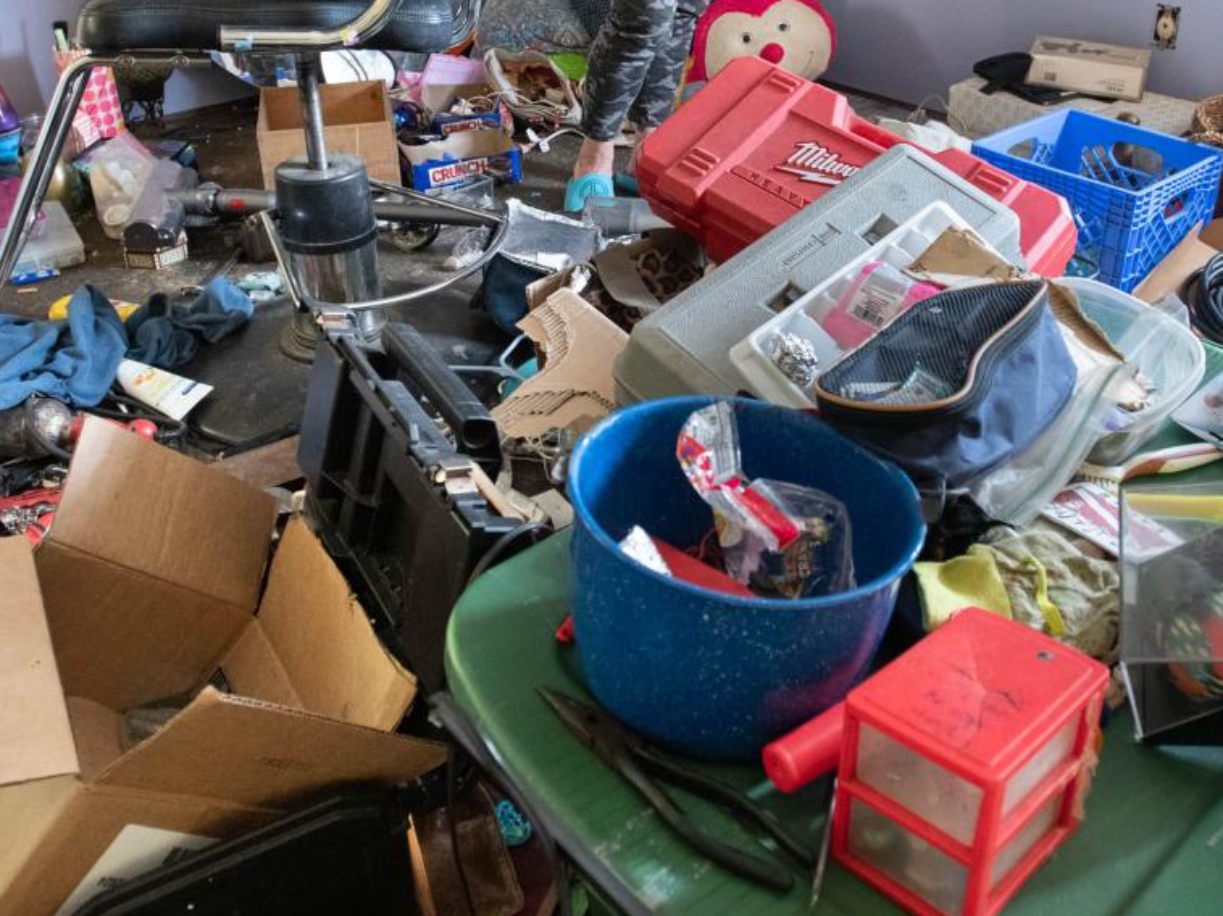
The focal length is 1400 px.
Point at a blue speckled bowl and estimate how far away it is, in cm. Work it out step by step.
Position in the image: (717, 632)
Opposite edges: (617, 713), (844, 442)
Size in pixels = √((844 - 617)² + (713 - 442)²) = 354 px
Actual size ≈ 20.3 cm
Depth = focal length × actual size / size in pixels = 1400 × 20.3 / 354 = 80.3 cm
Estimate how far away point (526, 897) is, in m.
1.154
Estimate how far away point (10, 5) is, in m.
2.681
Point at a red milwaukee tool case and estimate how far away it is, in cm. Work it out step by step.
Position in the image: (797, 160)
Opposite edges: (646, 141), (1068, 212)
Size in pixels = √((1068 - 646)² + (212 - 141)²) = 428 px
Actual size ≈ 48.4 cm
Depth = focal length × actual size / size in pixels = 1400 × 48.4 / 428 = 158.3 cm
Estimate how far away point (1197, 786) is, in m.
0.820
